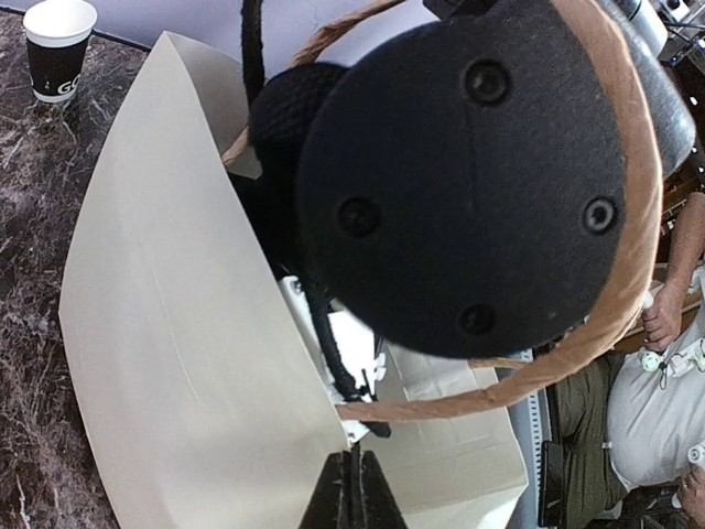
What's the horizontal offset of the paper bag at 214,429 from the tool tip in this view in inches? Just the number. Use signs: + is right.
Answer:
-1.8
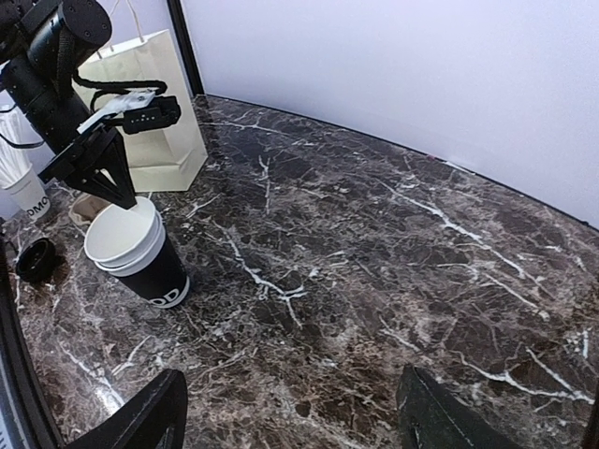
What's the horizontal offset of the cup at 132,242 from the tool tip in this view in inches? Just the number. Use signs: + is right.
Answer:
-6.5
